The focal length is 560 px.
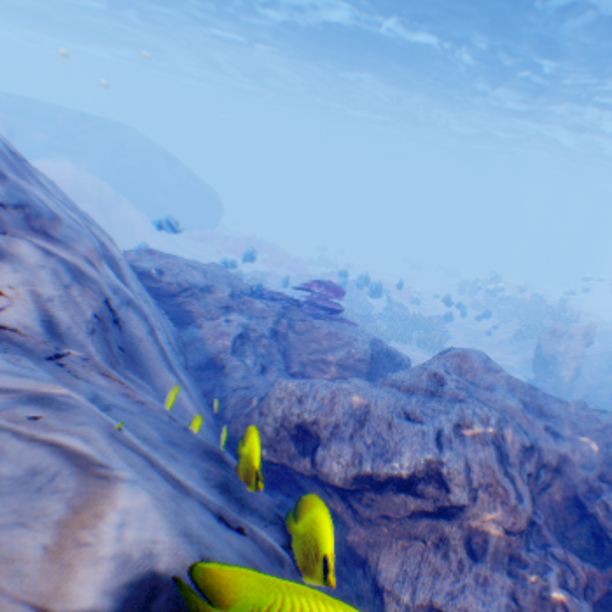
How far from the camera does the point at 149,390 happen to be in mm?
4686

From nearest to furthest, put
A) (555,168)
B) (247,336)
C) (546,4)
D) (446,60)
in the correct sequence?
(247,336) → (546,4) → (446,60) → (555,168)

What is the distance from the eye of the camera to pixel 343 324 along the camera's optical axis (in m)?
10.1

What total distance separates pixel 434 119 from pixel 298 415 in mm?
44132

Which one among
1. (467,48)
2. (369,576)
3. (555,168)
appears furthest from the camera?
(555,168)

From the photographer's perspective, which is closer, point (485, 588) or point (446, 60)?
point (485, 588)

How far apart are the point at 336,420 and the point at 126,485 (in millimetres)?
3626

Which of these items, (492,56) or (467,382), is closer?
(467,382)

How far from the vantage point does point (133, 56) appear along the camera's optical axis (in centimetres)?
5261

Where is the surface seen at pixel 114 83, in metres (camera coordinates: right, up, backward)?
(-24.24, 29.30, -80.96)

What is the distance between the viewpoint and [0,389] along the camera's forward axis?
8.68ft

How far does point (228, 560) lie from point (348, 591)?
408 cm

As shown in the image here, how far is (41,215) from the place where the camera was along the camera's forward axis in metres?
5.27

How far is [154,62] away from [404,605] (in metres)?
54.9

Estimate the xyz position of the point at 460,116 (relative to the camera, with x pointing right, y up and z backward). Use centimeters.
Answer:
(1173, 1401, -4069)

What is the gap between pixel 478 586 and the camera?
4.74m

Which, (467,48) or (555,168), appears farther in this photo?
(555,168)

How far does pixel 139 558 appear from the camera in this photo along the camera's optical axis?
1.74m

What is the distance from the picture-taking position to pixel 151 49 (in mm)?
46592

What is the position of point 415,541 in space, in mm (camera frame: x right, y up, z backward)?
(1086, -2291, -5239)

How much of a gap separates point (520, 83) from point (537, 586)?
2812 cm

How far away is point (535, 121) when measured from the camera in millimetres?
35603

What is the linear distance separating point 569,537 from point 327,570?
4070 mm
